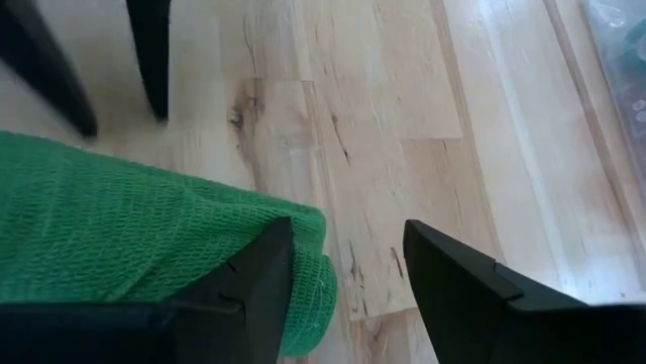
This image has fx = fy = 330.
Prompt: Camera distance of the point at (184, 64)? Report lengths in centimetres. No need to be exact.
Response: About 14 centimetres.

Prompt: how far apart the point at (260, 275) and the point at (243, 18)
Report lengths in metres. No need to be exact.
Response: About 0.13 metres.

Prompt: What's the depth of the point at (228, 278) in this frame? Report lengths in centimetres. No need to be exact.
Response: About 6 centimetres.

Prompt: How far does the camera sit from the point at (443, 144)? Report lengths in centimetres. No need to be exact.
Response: About 18 centimetres.

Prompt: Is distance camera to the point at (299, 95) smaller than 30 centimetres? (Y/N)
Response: Y.

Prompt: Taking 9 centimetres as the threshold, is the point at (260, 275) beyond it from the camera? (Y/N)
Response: N.

